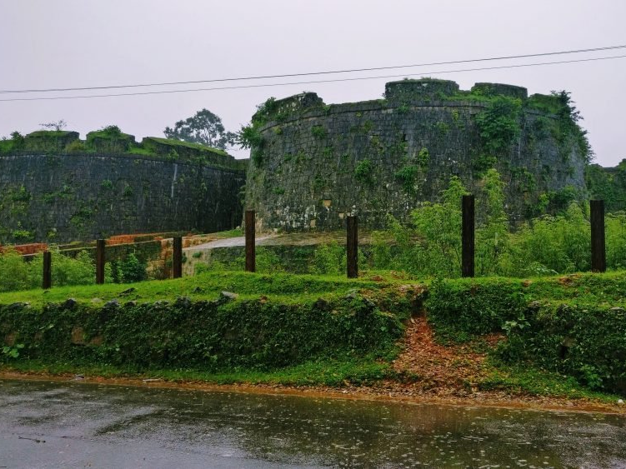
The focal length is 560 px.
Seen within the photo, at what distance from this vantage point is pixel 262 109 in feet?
74.4

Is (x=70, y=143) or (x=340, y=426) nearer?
(x=340, y=426)

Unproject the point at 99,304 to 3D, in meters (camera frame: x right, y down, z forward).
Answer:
(-3.59, 1.18, 9.72)

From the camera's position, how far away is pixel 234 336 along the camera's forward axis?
8264 mm

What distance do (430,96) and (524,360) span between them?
13.7 m

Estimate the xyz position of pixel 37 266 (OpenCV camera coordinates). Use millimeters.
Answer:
(-7537, 893, 15963)

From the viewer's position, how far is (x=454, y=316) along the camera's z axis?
25.6 ft

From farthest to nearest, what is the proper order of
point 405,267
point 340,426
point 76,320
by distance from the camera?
point 405,267
point 76,320
point 340,426

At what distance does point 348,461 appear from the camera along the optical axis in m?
4.49

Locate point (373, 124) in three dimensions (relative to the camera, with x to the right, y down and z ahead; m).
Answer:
(2.13, -3.84, 19.40)

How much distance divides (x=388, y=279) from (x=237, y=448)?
4.83 metres

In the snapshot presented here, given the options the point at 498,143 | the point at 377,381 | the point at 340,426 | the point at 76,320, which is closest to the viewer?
the point at 340,426

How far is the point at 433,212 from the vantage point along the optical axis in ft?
34.6

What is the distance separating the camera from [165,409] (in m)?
6.47

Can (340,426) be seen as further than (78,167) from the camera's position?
No

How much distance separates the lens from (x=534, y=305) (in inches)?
283

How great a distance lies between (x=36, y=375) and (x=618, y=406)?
837 centimetres

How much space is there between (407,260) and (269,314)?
4306mm

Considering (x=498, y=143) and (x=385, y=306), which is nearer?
(x=385, y=306)

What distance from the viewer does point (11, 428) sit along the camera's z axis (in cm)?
592

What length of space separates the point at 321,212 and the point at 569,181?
29.7ft

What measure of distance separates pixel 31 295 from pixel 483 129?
1391cm

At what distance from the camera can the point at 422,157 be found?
1848 cm
